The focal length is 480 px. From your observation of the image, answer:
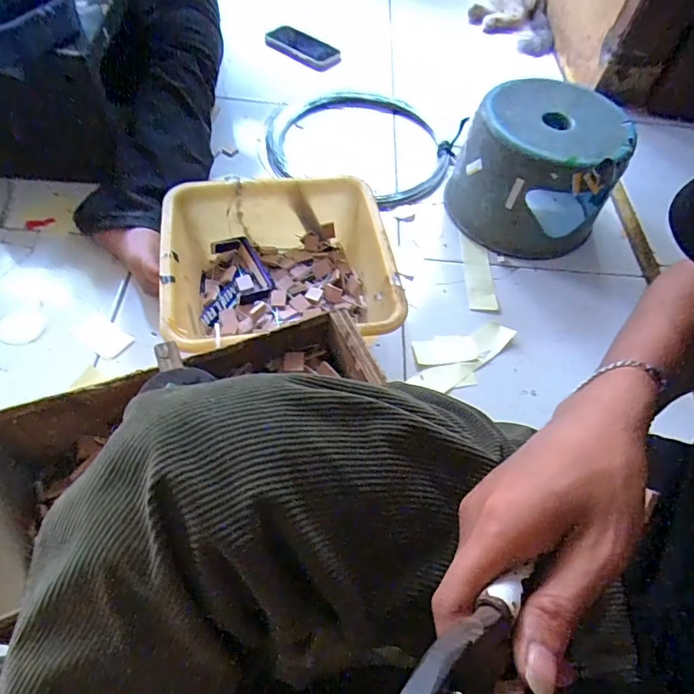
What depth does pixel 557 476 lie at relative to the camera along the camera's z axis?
21.8 cm

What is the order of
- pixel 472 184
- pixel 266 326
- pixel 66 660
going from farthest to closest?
pixel 472 184, pixel 266 326, pixel 66 660

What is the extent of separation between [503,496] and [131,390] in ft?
1.053

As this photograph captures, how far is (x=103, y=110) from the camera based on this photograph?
67.3 centimetres

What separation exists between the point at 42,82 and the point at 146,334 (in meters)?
0.358

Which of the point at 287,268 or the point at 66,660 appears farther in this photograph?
the point at 287,268

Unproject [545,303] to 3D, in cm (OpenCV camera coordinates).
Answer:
(29.8, -6.5, 73.1)

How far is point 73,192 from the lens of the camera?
2.462ft

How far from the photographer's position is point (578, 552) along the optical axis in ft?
0.683

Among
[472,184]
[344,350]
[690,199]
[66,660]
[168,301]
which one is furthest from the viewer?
[472,184]

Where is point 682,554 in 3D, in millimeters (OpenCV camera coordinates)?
(225, 139, 326)

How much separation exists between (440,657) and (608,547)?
0.306 feet

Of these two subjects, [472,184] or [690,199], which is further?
[472,184]

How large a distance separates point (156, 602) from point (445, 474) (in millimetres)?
178

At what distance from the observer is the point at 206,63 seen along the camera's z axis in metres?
0.786

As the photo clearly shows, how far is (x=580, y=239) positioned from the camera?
0.773m

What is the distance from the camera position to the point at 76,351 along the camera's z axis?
2.025 feet

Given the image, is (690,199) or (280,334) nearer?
(690,199)

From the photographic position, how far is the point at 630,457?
225 millimetres

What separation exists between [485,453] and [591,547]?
11.4 cm

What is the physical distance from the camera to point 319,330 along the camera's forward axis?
1.561ft

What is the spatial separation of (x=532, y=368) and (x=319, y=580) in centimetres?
48.9

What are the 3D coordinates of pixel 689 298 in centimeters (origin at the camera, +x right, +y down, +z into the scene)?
(22.8, -3.2, 32.7)
